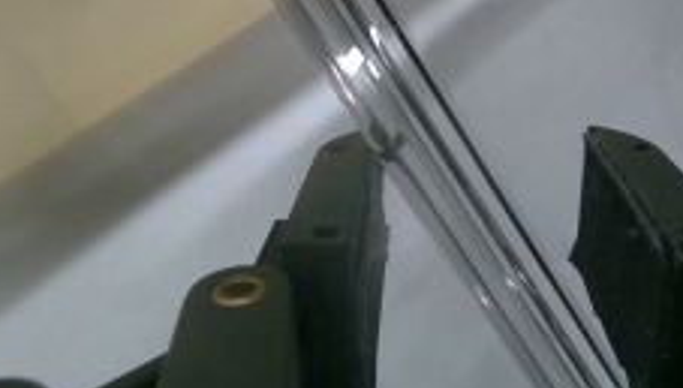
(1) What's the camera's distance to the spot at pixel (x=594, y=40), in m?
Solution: 0.184 m
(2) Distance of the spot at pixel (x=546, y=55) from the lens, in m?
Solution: 0.180 m
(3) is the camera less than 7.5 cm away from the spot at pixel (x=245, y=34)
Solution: No
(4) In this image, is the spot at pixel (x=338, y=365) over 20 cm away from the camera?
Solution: No
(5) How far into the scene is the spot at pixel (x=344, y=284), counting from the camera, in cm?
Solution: 7.4 cm
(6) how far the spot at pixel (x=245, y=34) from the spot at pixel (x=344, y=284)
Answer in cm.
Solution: 11.6 cm
